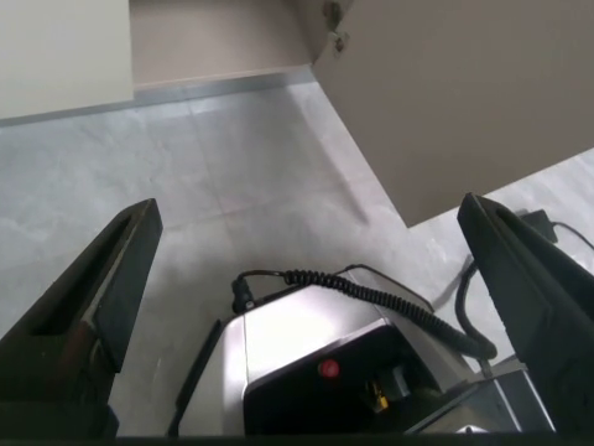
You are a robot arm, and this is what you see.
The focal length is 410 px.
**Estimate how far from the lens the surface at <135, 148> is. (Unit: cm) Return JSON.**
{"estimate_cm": 78.8}

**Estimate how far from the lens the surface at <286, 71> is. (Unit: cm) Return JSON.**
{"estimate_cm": 84.3}

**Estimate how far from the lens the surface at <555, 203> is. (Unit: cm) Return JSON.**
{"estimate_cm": 115.2}

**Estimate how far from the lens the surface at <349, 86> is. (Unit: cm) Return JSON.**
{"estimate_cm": 79.2}

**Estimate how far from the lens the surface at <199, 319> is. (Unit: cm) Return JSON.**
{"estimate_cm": 74.9}

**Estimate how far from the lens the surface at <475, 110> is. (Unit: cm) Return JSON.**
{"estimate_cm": 60.5}

